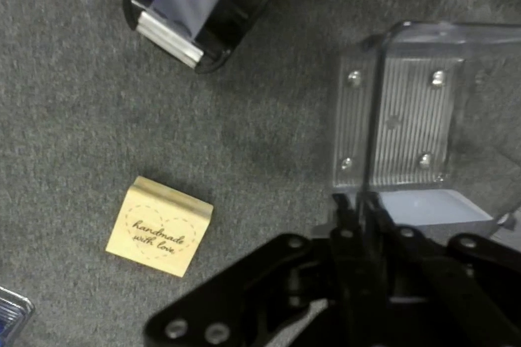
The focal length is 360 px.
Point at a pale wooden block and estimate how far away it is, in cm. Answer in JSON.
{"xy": [157, 231], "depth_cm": 24.0}
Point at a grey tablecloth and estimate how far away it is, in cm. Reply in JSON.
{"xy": [251, 124], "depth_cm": 23.1}
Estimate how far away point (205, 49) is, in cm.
14.8
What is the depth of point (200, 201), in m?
0.248
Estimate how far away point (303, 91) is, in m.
0.223
